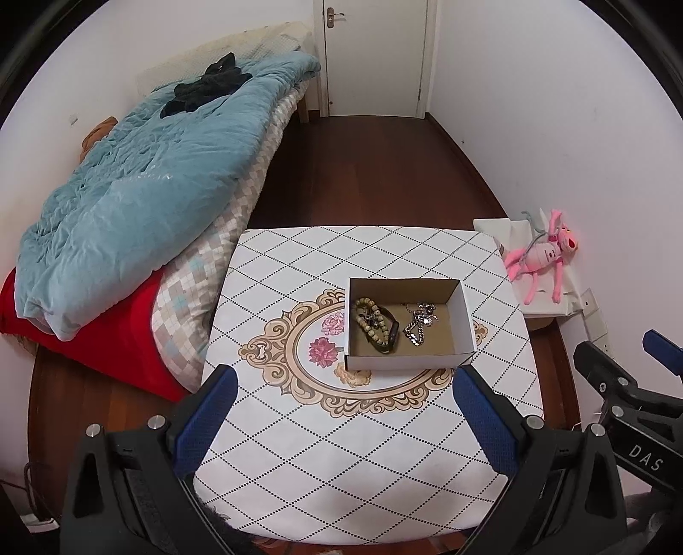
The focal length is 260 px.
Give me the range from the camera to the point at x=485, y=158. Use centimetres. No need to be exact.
I'd estimate 119 centimeters.
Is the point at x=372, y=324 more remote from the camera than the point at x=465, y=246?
no
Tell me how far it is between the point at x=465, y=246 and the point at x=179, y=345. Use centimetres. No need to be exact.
roughly 59 centimeters
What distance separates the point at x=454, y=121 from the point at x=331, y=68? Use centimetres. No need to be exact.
It comes to 105 centimeters.
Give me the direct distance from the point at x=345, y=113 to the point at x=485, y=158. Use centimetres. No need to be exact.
About 133 centimeters, straight-line.
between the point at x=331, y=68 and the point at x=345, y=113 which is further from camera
The more distant is the point at x=345, y=113.
